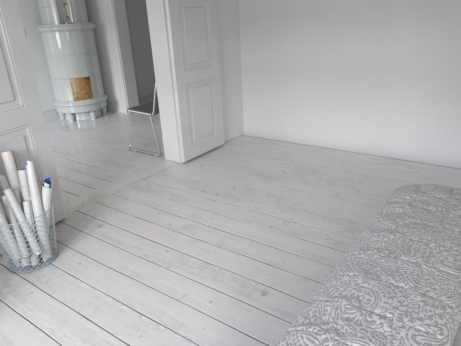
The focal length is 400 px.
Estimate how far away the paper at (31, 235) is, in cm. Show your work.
Opposite edges: (26, 201), (37, 265)
Real span ≈ 40.4 cm
Span in the image = √((37 - 26)² + (265 - 201)²) = 65 px
Depth = focal length × real span / span in the image = 400 × 40.4 / 65 = 248.6 cm
